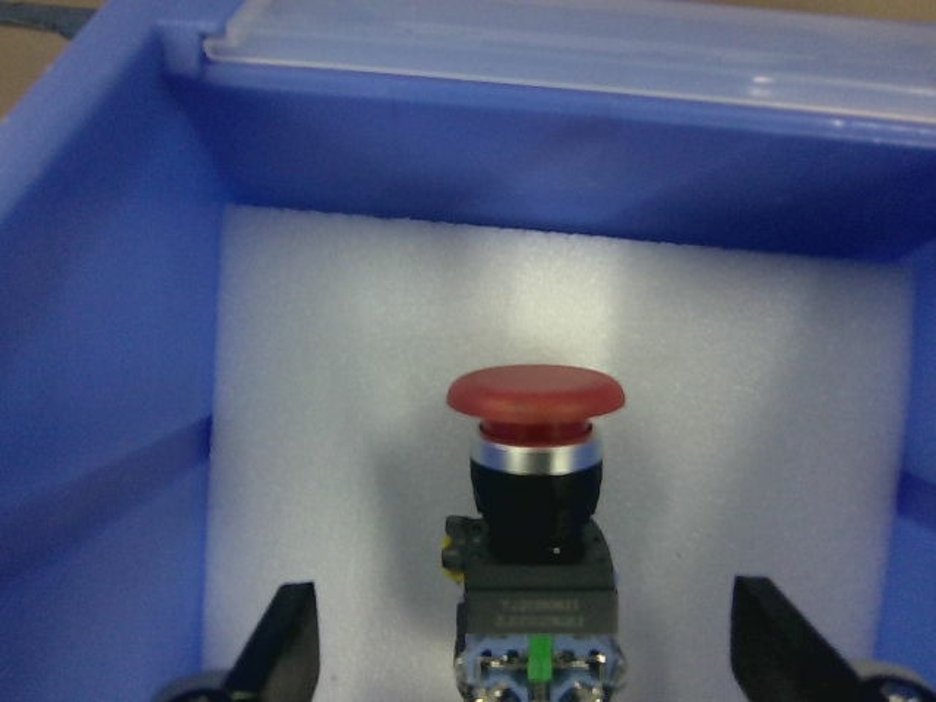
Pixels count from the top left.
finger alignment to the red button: 0.00m right / 0.05m up
